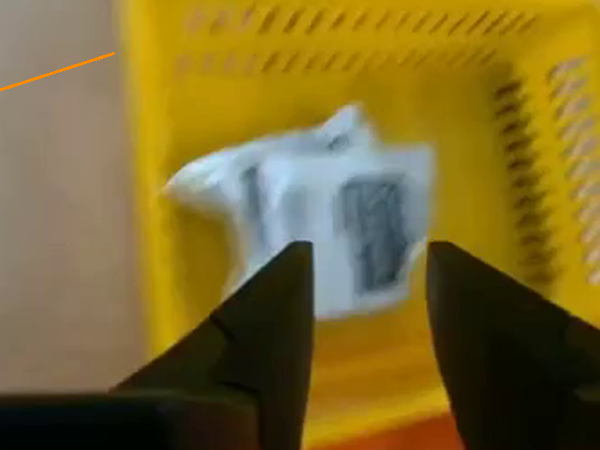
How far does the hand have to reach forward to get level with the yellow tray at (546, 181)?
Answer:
10.1 cm.
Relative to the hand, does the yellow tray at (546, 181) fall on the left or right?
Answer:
Right.
